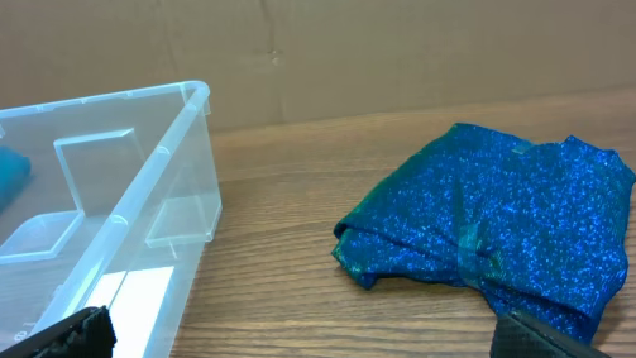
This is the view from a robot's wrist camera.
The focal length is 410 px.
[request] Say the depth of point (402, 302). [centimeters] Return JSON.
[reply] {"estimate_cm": 31.3}
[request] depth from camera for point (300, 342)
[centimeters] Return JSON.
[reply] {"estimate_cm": 29.4}
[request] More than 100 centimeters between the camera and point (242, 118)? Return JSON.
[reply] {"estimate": false}
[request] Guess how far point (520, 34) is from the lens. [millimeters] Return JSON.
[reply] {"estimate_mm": 561}
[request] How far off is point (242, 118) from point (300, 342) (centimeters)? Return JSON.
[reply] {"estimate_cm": 41.9}
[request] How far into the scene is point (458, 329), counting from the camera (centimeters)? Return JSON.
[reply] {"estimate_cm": 28.8}
